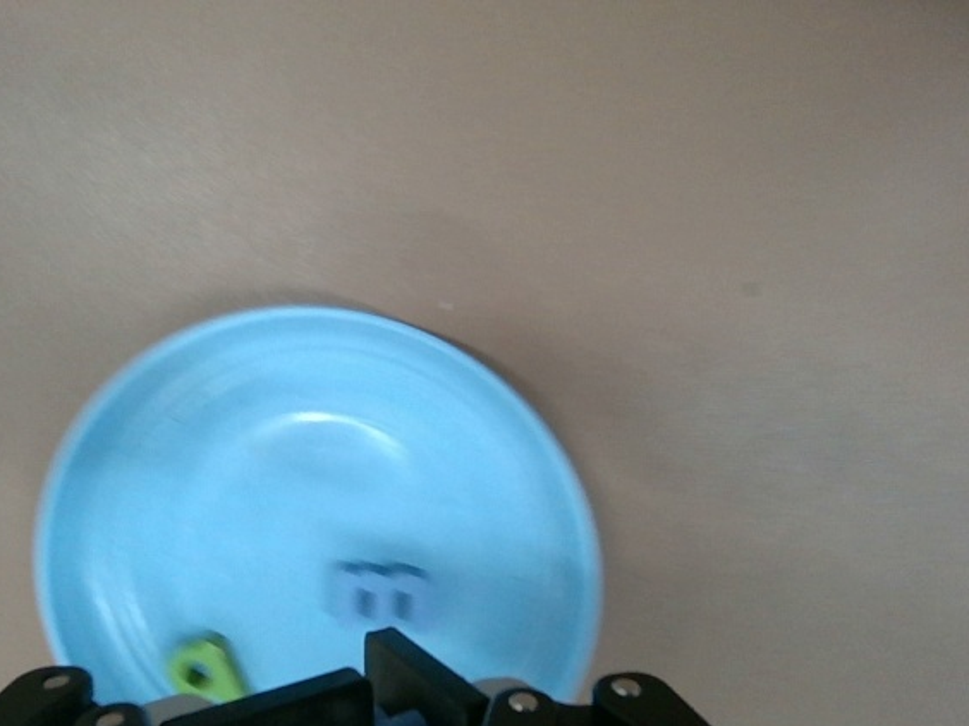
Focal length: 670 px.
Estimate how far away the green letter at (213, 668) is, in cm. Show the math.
Actual size: about 2.5 cm
Edges: (175, 685), (234, 660)
Apparent size = sqrt((234 - 175)^2 + (685 - 660)^2) = 64 px
Distance from the camera = focal length * actual size / apparent size = 670 * 2.5 / 64 = 26.2 cm
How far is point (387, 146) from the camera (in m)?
0.233
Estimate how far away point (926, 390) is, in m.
0.244
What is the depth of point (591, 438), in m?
0.248
